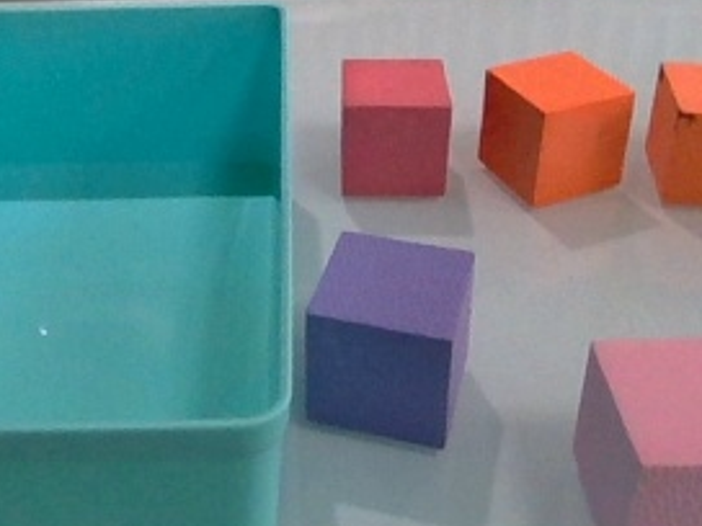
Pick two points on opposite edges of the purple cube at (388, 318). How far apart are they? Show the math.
True size ≈ 8.0 cm
Edge pixels: (370, 434), (401, 241)
Size in the image = √((401 − 370)² + (434 − 241)²) = 195 px
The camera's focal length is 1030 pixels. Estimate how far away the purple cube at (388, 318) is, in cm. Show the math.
Distance from the camera = focal length × true size ÷ size in the image = 1030 × 8.0 ÷ 195 = 42.3 cm
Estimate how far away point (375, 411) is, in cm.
41.4
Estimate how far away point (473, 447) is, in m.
0.42
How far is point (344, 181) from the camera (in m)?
0.57
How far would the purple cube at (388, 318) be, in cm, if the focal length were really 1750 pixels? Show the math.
Distance from the camera = focal length × true size ÷ size in the image = 1750 × 8.0 ÷ 195 = 71.8 cm
